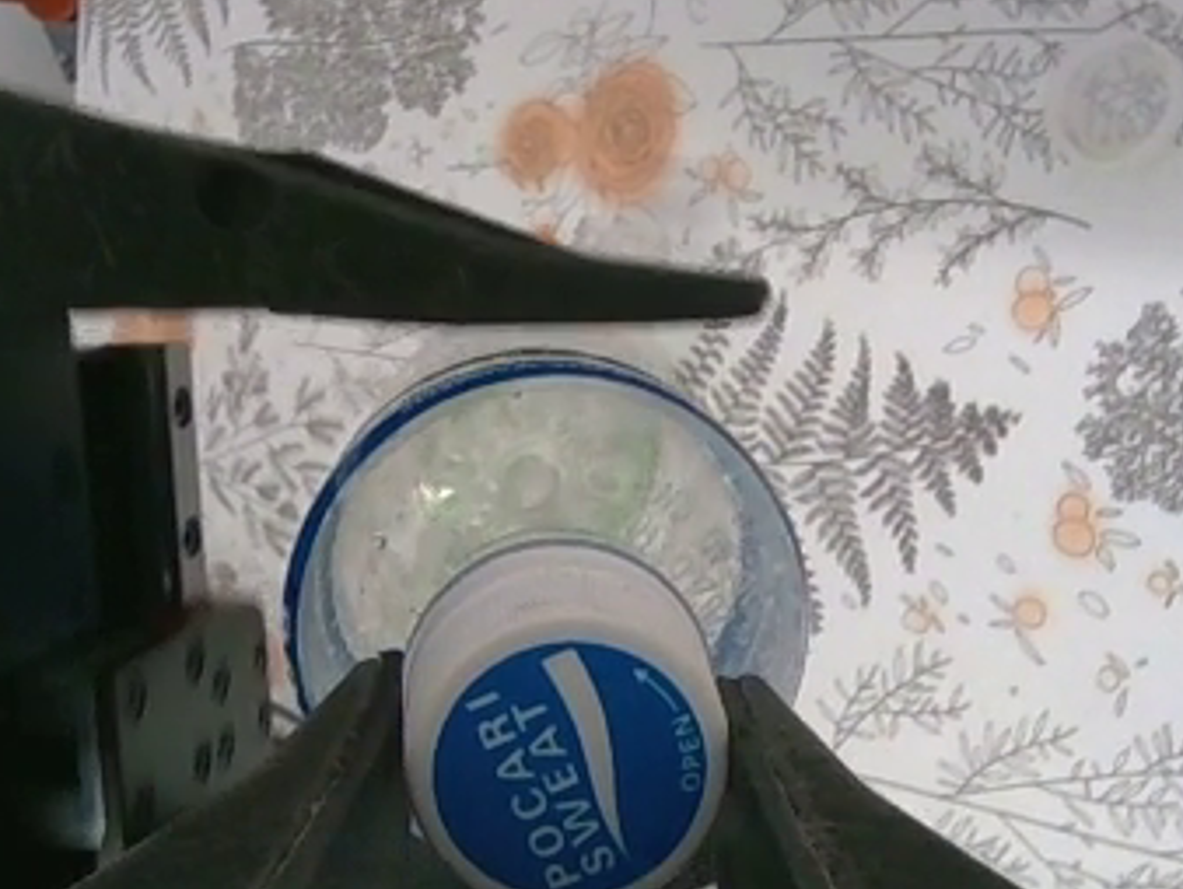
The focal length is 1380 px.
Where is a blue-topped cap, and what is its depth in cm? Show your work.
Location: (565, 736)
Opposite edges: (402, 730), (724, 721)
Apparent span = sqrt((724 - 402)^2 + (730 - 721)^2) = 322 px
Actual span: about 2.9 cm
Distance = focal length * actual span / apparent span = 1380 * 2.9 / 322 = 12.4 cm
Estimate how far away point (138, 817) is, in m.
0.181
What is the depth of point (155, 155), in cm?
13.7
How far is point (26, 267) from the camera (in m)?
0.128
